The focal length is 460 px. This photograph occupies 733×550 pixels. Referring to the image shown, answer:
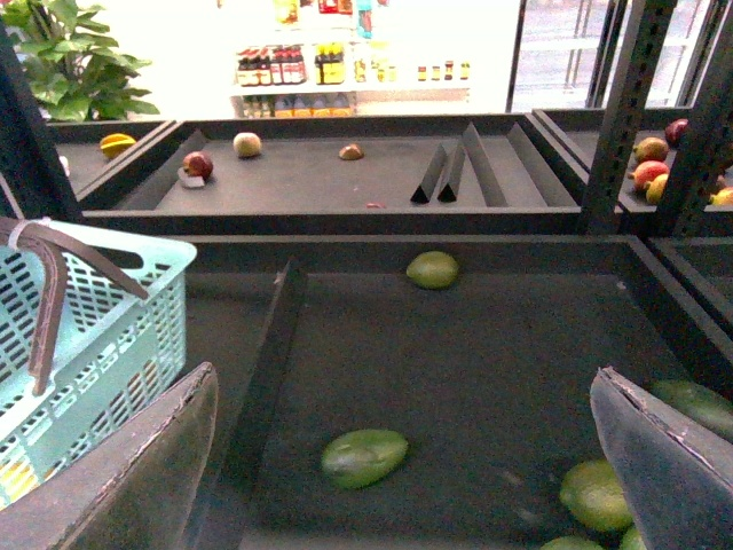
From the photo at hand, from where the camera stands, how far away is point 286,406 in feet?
2.015

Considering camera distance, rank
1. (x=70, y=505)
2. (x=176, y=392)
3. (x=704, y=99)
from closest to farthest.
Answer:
(x=70, y=505) → (x=176, y=392) → (x=704, y=99)

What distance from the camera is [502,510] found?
481 mm

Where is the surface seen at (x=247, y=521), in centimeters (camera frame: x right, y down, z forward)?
(-12.6, 25.7, 48.1)

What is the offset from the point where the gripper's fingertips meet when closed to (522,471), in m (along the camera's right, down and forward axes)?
(0.170, 0.196, 0.417)

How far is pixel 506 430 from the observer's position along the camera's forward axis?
22.36 inches

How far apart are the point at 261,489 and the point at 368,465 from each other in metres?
0.126

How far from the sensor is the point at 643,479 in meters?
0.083

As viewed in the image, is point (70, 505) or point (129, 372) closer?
point (70, 505)

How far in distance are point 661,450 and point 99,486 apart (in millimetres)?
90

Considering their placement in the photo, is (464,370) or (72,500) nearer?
(72,500)

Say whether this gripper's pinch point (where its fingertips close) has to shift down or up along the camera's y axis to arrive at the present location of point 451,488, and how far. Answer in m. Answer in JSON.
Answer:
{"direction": "down", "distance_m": 0.208}

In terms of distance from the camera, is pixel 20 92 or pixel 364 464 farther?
pixel 20 92

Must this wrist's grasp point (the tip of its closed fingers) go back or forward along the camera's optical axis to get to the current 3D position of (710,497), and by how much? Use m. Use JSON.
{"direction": "back", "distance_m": 0.031}

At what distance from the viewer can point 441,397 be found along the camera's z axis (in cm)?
61.9

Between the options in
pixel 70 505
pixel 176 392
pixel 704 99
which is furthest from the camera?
pixel 704 99

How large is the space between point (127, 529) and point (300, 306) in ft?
2.406

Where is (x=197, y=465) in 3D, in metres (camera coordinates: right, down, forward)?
(-0.033, 0.036, 0.089)

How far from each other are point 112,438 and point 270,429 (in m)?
0.541

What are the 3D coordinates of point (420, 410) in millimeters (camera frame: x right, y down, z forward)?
(71, 171, 600)

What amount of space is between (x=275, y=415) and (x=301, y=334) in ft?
0.553

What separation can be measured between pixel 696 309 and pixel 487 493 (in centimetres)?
43.2

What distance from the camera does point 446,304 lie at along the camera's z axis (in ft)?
2.618

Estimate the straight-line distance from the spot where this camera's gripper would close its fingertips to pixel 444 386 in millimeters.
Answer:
558

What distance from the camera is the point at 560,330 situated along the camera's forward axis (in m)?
0.734

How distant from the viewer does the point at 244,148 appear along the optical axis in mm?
1354

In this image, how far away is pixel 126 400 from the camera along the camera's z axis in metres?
0.490
